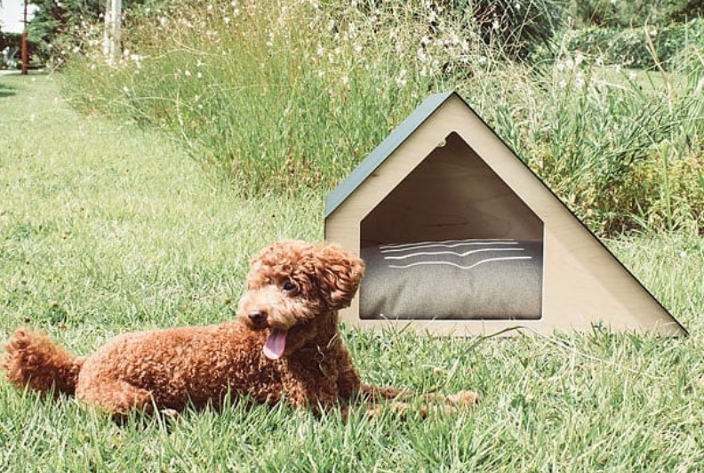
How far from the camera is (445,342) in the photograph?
2.17 meters

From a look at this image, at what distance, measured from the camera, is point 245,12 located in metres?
5.11

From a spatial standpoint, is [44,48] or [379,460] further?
[44,48]

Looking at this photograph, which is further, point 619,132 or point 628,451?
point 619,132

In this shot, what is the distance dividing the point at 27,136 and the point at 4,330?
5454mm

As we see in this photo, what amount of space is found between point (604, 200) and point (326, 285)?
242cm

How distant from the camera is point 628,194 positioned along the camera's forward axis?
12.1 ft

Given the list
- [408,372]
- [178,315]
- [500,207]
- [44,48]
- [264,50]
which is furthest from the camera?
[44,48]

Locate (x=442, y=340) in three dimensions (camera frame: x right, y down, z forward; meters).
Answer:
(0.26, 0.31, 2.22)

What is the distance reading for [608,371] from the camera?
1.90 metres

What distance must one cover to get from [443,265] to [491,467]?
3.28 feet

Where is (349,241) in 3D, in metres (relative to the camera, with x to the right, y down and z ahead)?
(-0.01, 0.01, 2.20)

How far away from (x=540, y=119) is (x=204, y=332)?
266 cm

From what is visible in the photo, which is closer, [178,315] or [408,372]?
[408,372]

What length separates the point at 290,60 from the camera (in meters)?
4.50

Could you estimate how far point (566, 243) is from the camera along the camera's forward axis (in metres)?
2.24

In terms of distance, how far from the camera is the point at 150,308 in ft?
7.77

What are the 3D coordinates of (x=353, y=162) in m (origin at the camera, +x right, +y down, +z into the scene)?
(0.01, -0.40, 4.04)

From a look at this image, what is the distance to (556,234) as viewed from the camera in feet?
7.38

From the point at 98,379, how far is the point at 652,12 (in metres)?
8.10

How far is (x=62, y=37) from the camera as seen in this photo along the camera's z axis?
11336mm

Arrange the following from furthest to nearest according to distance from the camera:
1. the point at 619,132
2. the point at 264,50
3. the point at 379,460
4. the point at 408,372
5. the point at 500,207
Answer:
the point at 264,50, the point at 619,132, the point at 500,207, the point at 408,372, the point at 379,460

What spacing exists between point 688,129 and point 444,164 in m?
1.67
